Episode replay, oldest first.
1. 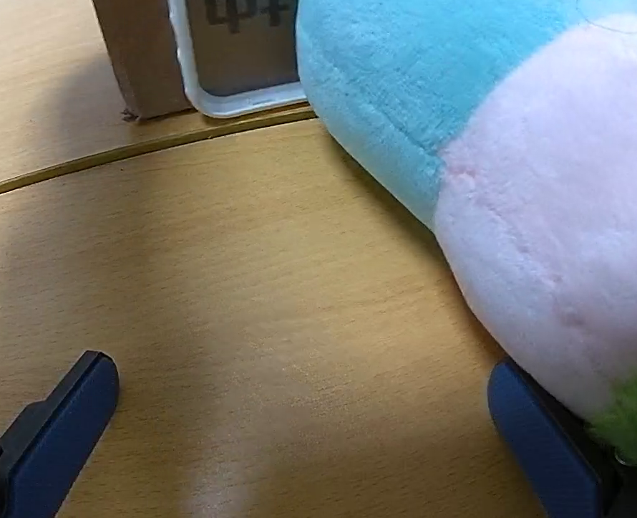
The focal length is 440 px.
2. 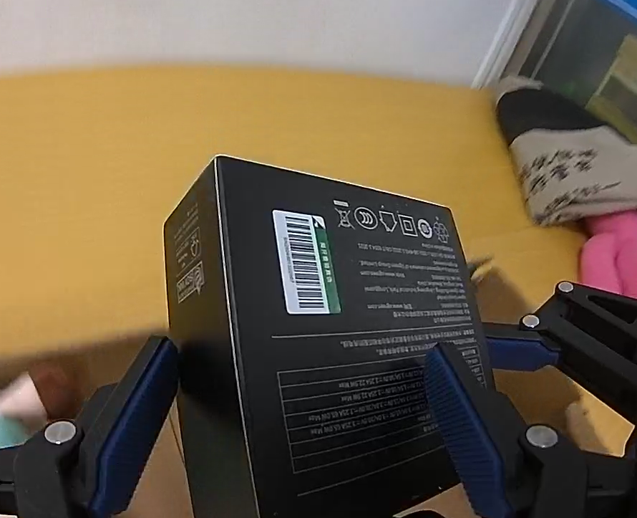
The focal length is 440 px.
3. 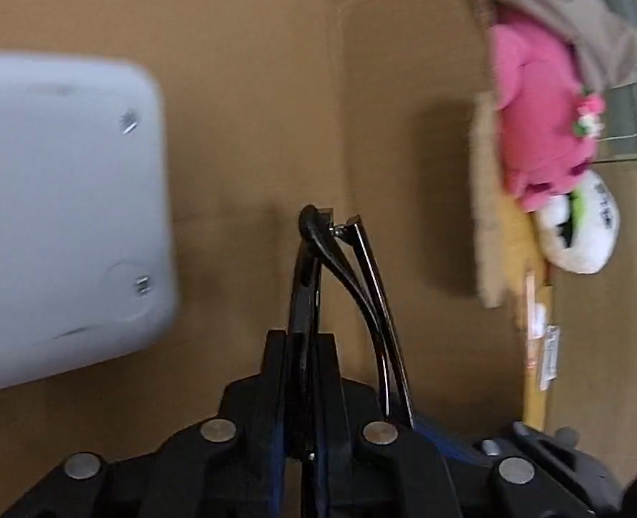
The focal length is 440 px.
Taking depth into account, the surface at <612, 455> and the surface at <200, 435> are 864 millimeters apart.
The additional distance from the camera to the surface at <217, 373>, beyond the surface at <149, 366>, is 22 millimeters.
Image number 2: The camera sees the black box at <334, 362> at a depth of 111 millimeters.
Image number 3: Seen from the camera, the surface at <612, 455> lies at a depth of 629 millimeters.
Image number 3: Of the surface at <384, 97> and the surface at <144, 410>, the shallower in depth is the surface at <144, 410>.
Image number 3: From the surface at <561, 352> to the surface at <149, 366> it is 763 millimeters.
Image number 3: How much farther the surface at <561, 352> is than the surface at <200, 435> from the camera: 618 millimeters.
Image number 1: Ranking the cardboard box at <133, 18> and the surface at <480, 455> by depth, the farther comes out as the cardboard box at <133, 18>.
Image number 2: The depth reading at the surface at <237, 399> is 94 millimeters.
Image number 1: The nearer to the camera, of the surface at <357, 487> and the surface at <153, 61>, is the surface at <357, 487>.
